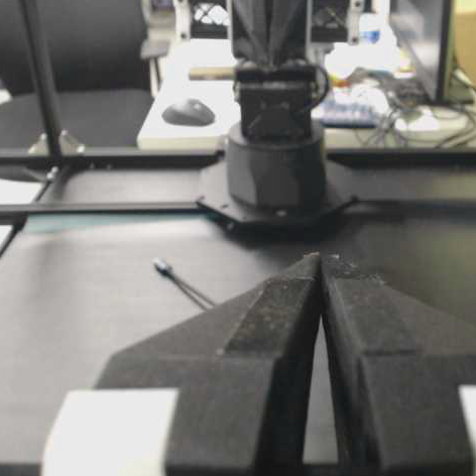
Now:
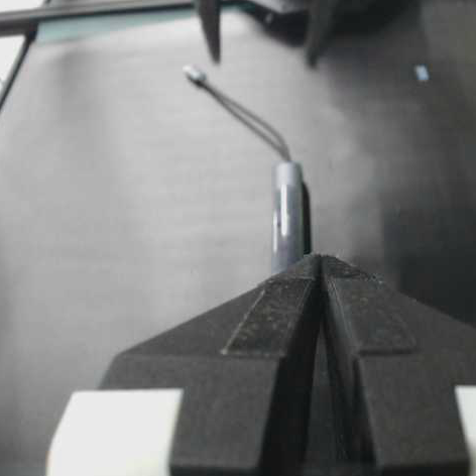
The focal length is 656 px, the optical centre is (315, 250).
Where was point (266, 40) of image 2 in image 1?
[227, 243]
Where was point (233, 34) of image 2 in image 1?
[199, 236]
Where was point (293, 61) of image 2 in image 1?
[249, 260]
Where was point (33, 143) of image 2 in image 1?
[8, 313]
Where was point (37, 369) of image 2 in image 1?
out of view
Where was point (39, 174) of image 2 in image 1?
[9, 339]
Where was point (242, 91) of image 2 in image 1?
[202, 281]
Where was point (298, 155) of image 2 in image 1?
hidden
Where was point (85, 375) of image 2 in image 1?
out of view
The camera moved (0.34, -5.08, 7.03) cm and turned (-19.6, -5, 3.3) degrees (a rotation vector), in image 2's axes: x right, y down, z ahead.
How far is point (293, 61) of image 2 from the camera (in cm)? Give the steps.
Match in image 1: (249, 260)
Lens distortion: small
Without the rotation = (249, 260) rotated by (19.6, 5, -3.3) degrees = (299, 31)
Disparity in y = 31 − 61 = -30 px
Pixels from centre = 31 − 250 = -219 px
Depth = (focal length × move down − pixels from centre × move ahead) / disparity = (656 × (-5.08) − (-219) × 7.03) / (-30) = (-3332.48 − (-1539.57)) / (-30) = -1792.91 / (-30) = 59.8 cm
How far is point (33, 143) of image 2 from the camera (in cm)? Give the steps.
Match in image 1: (8, 313)
Lens distortion: small
Without the rotation = (8, 313) rotated by (19.6, 5, -3.3) degrees = (67, 103)
Disparity in y = 103 − 143 = -40 px
Pixels from centre = 103 − 250 = -147 px
Depth = (focal length × move down − pixels from centre × move ahead) / disparity = (656 × (-5.08) − (-147) × 7.03) / (-40) = (-3332.48 − (-1033.41)) / (-40) = -2299.07 / (-40) = 57.5 cm
